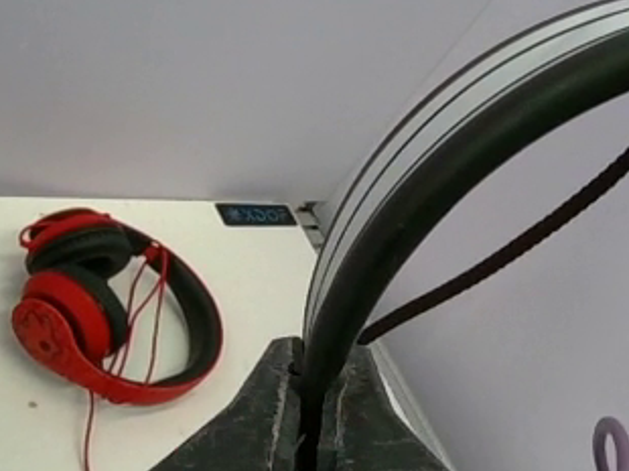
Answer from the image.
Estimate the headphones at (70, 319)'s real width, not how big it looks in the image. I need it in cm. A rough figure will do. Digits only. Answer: 18
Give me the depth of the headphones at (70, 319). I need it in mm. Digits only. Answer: 615
